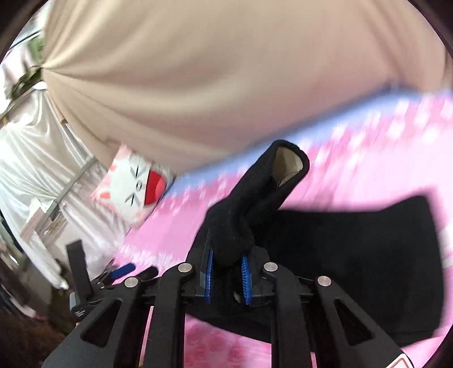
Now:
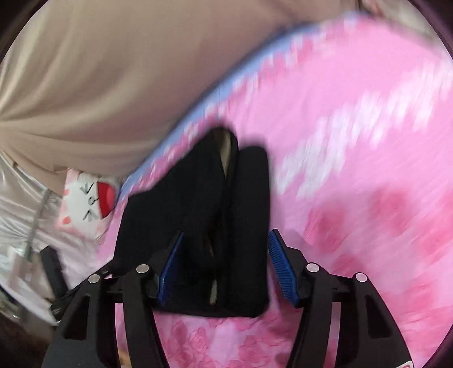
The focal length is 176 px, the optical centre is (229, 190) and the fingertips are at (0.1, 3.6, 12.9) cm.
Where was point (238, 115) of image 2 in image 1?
[342, 174]
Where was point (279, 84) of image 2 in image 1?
[385, 155]
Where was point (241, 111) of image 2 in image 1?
[345, 169]
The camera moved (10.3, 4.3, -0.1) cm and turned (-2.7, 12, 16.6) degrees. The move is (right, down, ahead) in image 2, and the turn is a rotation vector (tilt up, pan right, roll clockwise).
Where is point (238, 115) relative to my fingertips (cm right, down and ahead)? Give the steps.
Same point in image 1: (342, 174)
Lens distortion: too large to triangulate
Depth by eye ≈ 27.5 cm
Right of the camera ≈ 1.6 cm
Down from the camera ≈ -12.5 cm
Offset = (right, down, depth) - fingertips = (1.6, -12.5, 27.5) - (0.1, 3.6, 12.9) = (1.5, -16.1, 14.6) cm
Is that point where the fingertips would close? no
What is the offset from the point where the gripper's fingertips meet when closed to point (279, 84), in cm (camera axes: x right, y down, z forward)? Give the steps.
Same point in image 1: (385, 155)
Lens distortion: too large to triangulate
Depth by eye ≈ 23.5 cm
Right of the camera ≈ 7.9 cm
Down from the camera ≈ -16.8 cm
Offset = (right, down, depth) - fingertips = (7.9, -16.8, 23.5) - (0.1, 3.6, 12.9) = (7.8, -20.4, 10.6) cm
Is that point where the fingertips would close? no
